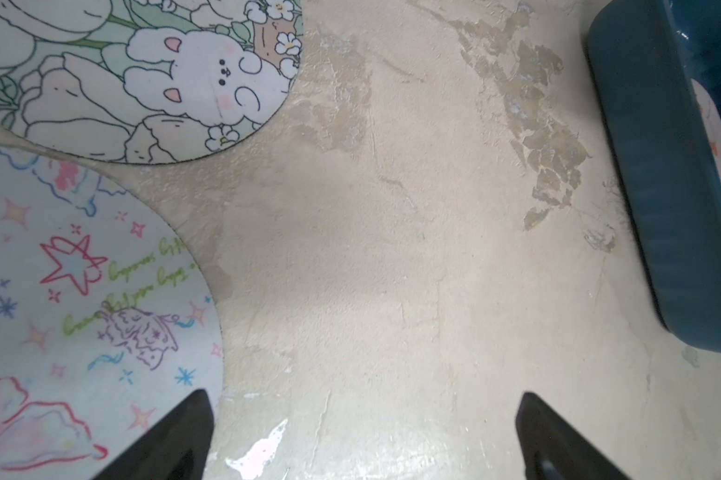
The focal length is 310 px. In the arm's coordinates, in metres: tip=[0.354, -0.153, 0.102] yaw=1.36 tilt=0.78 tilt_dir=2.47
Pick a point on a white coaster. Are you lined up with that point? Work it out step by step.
White coaster: pixel (81, 339)
Going straight down, the gripper lands at: (312, 363)
Gap right in the picture: about -0.099 m
Gap up in the picture: about 0.016 m
Picture right, in the arm's axes = (cos(yaw), sin(yaw)) = (cos(1.36), sin(1.36)) = (0.209, 0.978)
Picture up, in the arm's axes = (-sin(yaw), cos(yaw)) = (-0.978, 0.209)
Move = gap right * picture right + gap up * picture up = -0.099 * (0.209, 0.978) + 0.016 * (-0.978, 0.209) = (-0.036, -0.093) m
Goal = tip + move = (0.354, -0.153) + (-0.036, -0.093) = (0.318, -0.246) m
Length of the move = sqrt((-0.036)^2 + (-0.093)^2) = 0.100 m
Lined up (within 0.02 m)? 0.100 >= 0.02, so no
